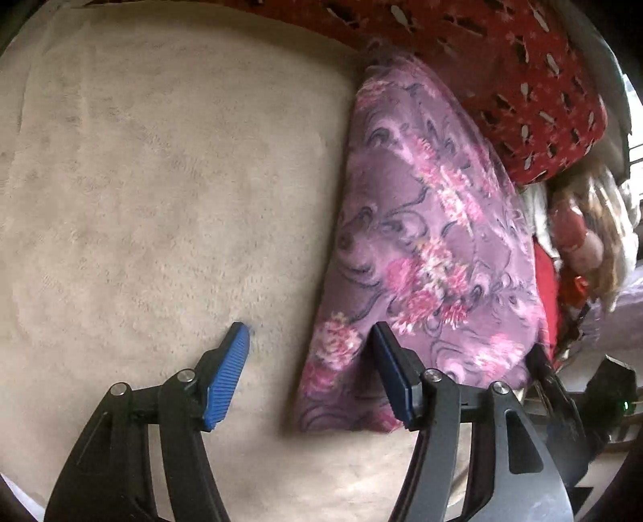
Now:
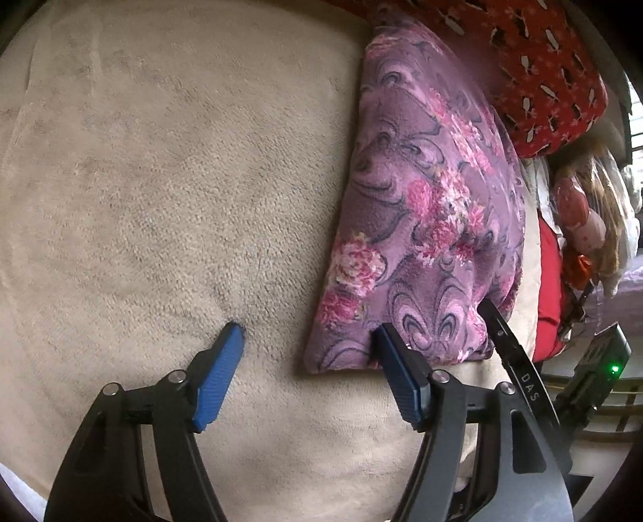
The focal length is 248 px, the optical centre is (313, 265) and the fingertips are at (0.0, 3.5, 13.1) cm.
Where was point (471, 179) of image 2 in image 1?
[454, 241]
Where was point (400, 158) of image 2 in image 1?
[380, 237]
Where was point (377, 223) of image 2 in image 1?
[355, 305]
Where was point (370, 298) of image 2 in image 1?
[346, 371]
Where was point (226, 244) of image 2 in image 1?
[216, 319]
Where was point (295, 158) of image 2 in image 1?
[280, 231]
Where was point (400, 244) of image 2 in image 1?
[375, 319]
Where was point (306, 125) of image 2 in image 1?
[293, 191]
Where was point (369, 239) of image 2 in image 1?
[346, 319]
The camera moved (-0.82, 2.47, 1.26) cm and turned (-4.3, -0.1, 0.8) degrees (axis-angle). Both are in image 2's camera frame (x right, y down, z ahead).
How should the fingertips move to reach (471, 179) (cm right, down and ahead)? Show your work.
Match in image 1: (454, 241)
Lens distortion: too large to triangulate
Estimated depth ~ 13.3 cm
Right of the camera ~ 10.4 cm
Down from the camera ~ -5.7 cm
From the fingertips = (right, down, depth) - fingertips = (10.4, -5.7, 13.3) - (0.0, 3.5, 13.1) = (10.4, -9.2, 0.2) cm
Is that point where the fingertips would close? no
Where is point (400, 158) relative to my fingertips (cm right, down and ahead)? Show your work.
Match in image 1: (380, 237)
Lens distortion: too large to triangulate
Estimated depth ~ 11.4 cm
Right of the camera ~ 4.5 cm
Down from the camera ~ -5.5 cm
From the fingertips = (right, down, depth) - fingertips = (4.5, -5.5, 11.4) - (0.0, 3.5, 13.1) = (4.5, -9.0, -1.7) cm
Is that point where the fingertips would close? no
